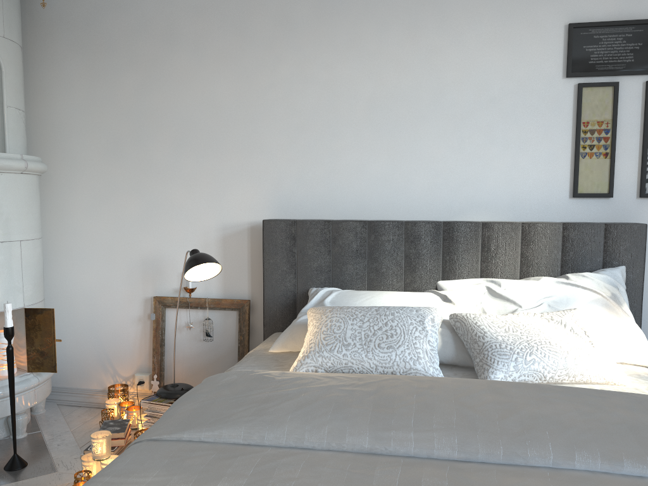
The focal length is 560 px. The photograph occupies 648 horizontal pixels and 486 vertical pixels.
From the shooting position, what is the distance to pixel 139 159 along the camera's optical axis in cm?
294

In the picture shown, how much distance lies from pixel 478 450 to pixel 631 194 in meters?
1.73

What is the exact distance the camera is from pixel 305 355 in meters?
1.94

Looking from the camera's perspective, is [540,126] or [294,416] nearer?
[294,416]

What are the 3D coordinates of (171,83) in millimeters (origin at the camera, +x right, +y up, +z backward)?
(-777, 868, -2864)

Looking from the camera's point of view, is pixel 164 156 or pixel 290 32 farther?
pixel 164 156

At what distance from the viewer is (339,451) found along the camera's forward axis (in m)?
1.36

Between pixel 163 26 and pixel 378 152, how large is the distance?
127cm

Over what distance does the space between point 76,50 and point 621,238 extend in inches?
111

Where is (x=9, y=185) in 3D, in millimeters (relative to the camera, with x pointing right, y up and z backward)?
(-1430, 307, -2548)

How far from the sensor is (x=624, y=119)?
8.11 ft

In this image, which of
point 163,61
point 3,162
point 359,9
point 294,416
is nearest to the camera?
point 294,416

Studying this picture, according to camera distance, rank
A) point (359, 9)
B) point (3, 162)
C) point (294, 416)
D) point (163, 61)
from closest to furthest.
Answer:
point (294, 416) < point (3, 162) < point (359, 9) < point (163, 61)

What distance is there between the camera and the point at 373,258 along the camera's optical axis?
8.47 feet

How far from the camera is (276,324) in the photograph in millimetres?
2701

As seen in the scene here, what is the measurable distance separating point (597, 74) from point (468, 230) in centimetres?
88

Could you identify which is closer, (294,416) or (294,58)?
(294,416)

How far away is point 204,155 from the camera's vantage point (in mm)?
2866

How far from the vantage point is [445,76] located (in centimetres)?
260

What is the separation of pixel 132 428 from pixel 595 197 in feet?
8.04

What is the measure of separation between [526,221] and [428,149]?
556mm

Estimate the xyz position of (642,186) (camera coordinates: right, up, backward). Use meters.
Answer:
(1.40, 0.29, -2.47)

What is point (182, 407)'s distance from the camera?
1612 millimetres
